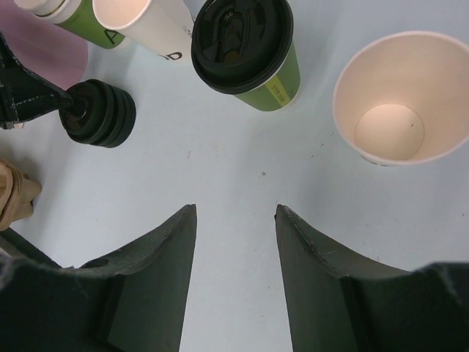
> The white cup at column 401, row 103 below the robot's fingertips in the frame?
no
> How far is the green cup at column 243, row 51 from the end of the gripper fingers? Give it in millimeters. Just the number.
131
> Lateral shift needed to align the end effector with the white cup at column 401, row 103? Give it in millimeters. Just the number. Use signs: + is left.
-159
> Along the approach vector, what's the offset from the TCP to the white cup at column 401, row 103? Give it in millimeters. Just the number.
148
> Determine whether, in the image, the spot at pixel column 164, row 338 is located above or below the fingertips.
below
